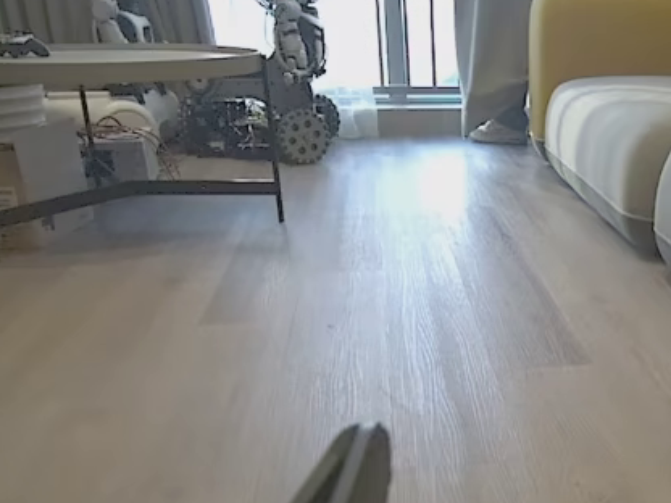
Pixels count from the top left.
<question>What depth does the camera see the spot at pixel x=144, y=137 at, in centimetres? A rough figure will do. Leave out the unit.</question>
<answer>290</answer>
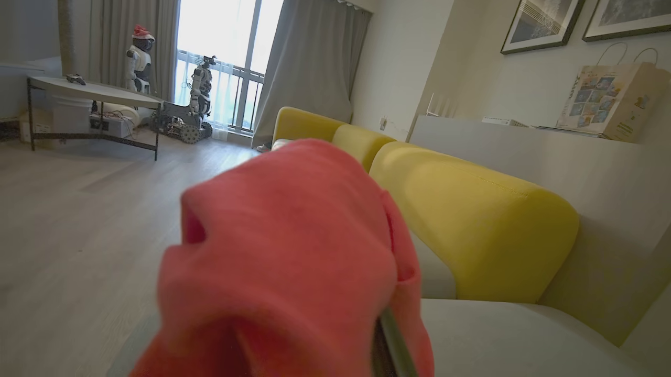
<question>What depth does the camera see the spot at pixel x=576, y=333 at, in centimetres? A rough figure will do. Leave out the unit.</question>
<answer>65</answer>
